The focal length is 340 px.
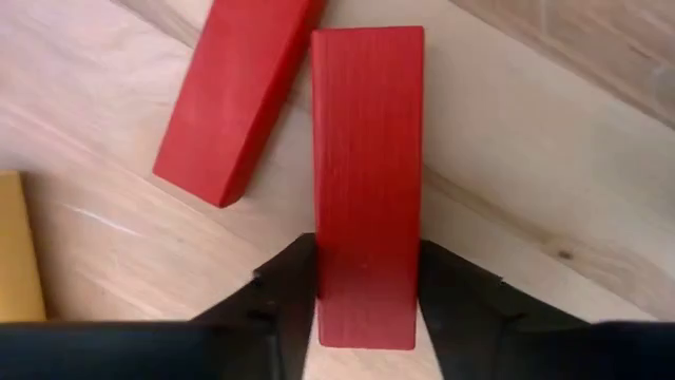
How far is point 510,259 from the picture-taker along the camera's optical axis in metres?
0.104

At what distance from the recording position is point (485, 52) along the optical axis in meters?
0.095

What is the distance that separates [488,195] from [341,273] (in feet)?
0.162

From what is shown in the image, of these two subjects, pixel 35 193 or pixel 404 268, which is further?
pixel 35 193

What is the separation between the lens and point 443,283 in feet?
0.282

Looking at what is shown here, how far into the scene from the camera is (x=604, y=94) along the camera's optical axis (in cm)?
9.3

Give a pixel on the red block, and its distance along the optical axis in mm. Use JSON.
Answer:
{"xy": [368, 179], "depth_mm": 93}

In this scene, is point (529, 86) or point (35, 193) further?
point (35, 193)

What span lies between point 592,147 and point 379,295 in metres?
0.074

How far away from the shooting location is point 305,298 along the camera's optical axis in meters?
0.079

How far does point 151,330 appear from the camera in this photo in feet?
0.111

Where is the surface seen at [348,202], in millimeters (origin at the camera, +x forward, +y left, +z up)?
(94, -2, -2)

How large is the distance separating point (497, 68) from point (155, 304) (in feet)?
0.439

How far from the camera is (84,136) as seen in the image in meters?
0.112

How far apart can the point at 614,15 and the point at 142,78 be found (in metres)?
0.136

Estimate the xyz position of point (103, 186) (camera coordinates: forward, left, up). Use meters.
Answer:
(0.114, 0.079, 0.002)

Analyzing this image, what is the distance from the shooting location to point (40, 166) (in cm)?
11.5
